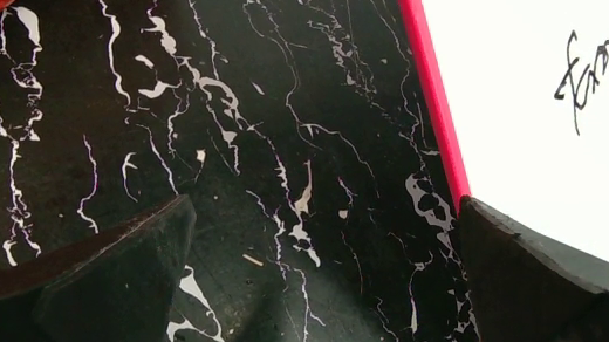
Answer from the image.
The axial distance from the jaws to the whiteboard at pixel (558, 54) is 8 cm.
The lateral move that lines the hand up with the handwriting at pixel (581, 86) is 12 cm to the right.
To reach the whiteboard at pixel (558, 54), the hand has to go right.
